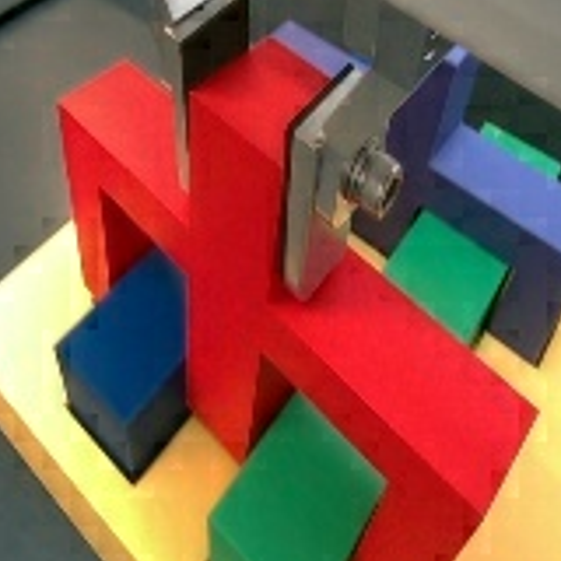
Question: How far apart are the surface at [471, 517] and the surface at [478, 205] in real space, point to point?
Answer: Approximately 12.4 centimetres.

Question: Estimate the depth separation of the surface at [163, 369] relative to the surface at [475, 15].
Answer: It's 11.5 centimetres farther away.

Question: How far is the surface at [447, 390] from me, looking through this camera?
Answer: Around 13.3 centimetres.

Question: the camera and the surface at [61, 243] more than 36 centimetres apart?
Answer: Nope.

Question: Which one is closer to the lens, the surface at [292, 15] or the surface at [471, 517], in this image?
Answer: The surface at [471, 517] is in front.

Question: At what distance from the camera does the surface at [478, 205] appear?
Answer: About 22.2 centimetres.

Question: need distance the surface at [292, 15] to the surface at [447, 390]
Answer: I get 33.7 centimetres.

